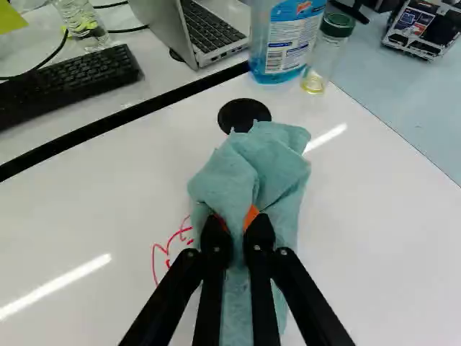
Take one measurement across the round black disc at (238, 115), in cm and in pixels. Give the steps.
Real size ≈ 8.8 cm
Edges: (218, 118), (269, 112)
Size in pixels = √((269 − 218)² + (118 − 112)²) = 51 px
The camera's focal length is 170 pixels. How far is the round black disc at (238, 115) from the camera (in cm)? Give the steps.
Depth = focal length × real size / size in pixels = 170 × 8.8 / 51 = 29.3 cm
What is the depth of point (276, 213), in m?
0.17
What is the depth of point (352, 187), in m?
0.24
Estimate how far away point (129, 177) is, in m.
0.24
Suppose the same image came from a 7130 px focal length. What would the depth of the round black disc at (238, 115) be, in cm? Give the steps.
Depth = focal length × real size / size in pixels = 7130 × 8.8 / 51 = 1230.3 cm
